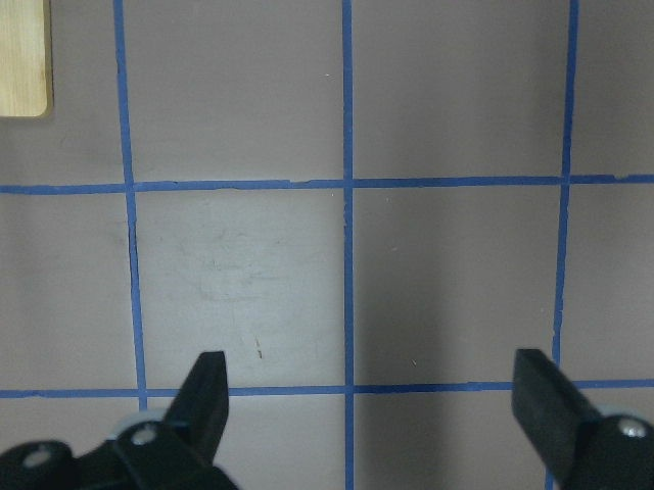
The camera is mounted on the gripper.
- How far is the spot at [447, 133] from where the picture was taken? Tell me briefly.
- The camera sees the spot at [447, 133] at a depth of 519 millimeters.
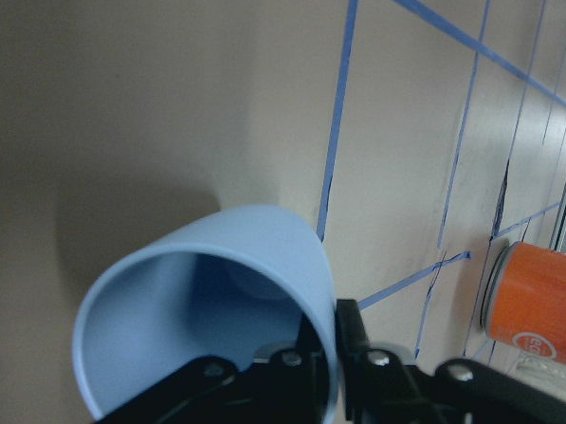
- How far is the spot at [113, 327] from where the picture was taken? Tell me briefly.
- The camera sees the spot at [113, 327] at a depth of 149 millimeters.
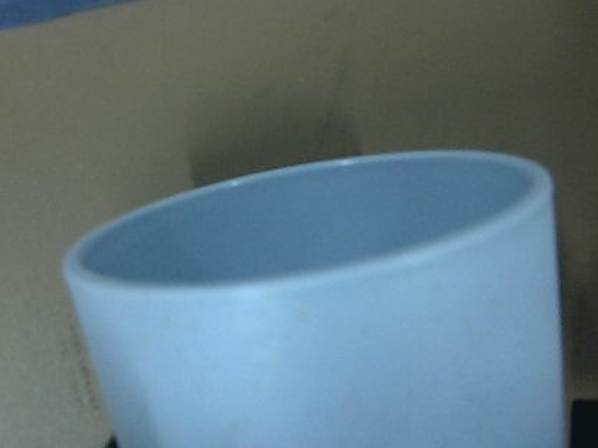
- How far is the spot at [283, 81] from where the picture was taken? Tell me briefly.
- The camera sees the spot at [283, 81] at a depth of 155 millimeters.
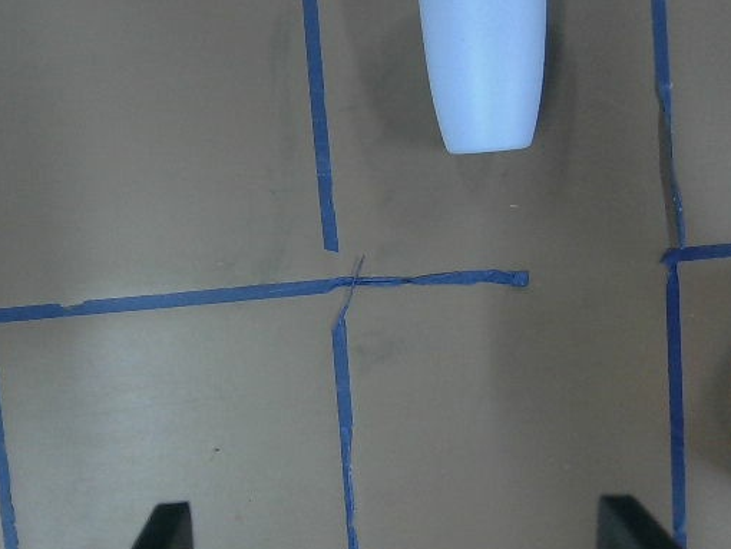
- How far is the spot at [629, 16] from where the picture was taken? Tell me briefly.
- The camera sees the spot at [629, 16] at a depth of 464 millimeters.
